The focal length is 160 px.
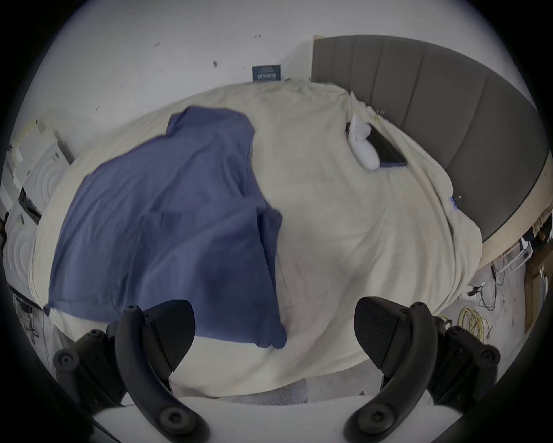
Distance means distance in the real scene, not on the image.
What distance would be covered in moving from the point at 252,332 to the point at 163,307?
8.2 centimetres

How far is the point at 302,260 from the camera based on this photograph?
6.83 inches

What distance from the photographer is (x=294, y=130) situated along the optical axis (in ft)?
1.015

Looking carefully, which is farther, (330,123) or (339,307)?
(330,123)

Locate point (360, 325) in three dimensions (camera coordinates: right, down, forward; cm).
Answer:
(6.5, 8.1, 10.1)

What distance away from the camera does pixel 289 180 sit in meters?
0.237

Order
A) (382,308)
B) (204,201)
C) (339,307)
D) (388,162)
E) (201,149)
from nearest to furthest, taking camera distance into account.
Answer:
(382,308), (339,307), (204,201), (388,162), (201,149)

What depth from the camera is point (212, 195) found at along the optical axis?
0.725 feet

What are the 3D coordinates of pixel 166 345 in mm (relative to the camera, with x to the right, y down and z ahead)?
(-68, 76, 66)

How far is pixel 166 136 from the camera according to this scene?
0.337 metres

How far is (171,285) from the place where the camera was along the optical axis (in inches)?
5.99

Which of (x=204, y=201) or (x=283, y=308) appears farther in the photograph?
(x=204, y=201)

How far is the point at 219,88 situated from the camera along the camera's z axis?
0.702 metres

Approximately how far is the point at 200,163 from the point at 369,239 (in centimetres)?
29.1

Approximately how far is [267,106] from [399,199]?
423mm

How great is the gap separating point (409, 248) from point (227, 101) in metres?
0.676

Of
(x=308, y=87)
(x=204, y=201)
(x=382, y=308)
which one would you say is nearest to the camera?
(x=382, y=308)

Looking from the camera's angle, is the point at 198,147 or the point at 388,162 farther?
the point at 198,147

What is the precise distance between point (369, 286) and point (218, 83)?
1.195m

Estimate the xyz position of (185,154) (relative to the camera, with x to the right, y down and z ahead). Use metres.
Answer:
(-0.191, -0.141, 0.288)

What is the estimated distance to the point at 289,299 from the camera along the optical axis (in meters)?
0.152

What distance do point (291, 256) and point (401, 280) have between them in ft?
0.446

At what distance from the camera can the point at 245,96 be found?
50.2 cm
